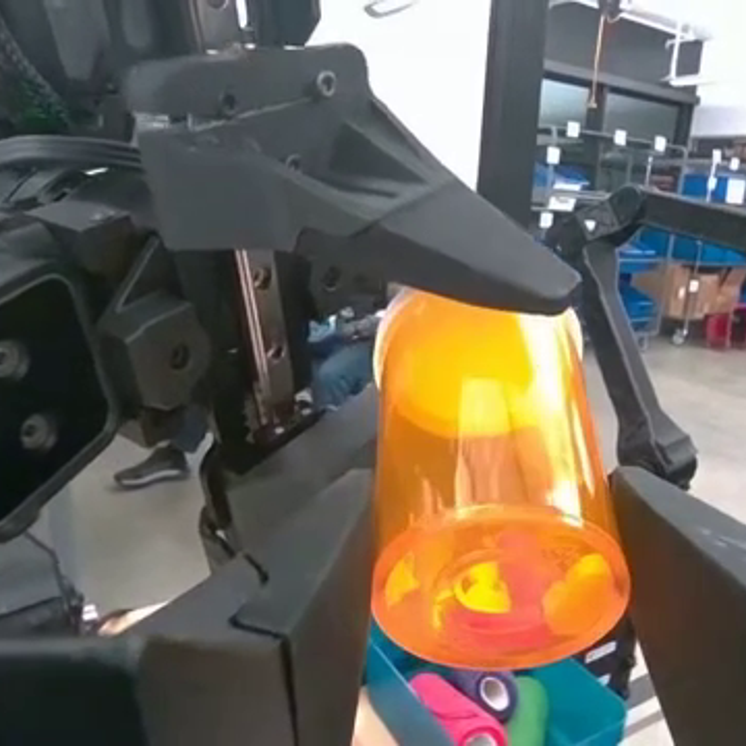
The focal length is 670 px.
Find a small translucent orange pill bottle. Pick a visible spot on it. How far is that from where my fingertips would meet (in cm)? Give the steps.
Where the fingertips would meet: pixel (503, 496), depth ≈ 11.0 cm
Small translucent orange pill bottle: pixel (500, 572), depth ≈ 10.3 cm
Forward = object depth - fingertip depth = 10.3 - 11.0 = -0.7 cm
Right of the fingertips ≈ -0.1 cm
Down from the fingertips ≈ 1.1 cm
Distance = √(forward² + right² + down²) = √((-0.7)² + (-0.1)² + 1.1²) = 1.3 cm
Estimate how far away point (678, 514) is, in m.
0.086
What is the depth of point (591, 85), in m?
5.070
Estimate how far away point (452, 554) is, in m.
0.101
